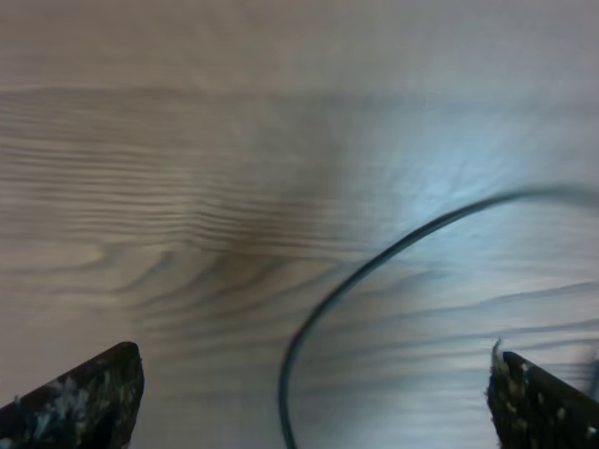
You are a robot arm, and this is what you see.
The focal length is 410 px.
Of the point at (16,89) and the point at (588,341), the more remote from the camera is the point at (16,89).
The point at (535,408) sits 3 inches from the camera.
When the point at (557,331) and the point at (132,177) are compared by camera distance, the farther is the point at (132,177).
